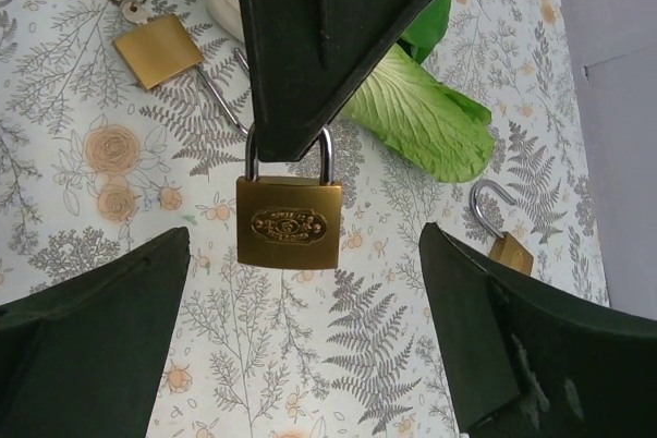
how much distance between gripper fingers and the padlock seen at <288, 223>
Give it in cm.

I'd put it at 0.8 centimetres.

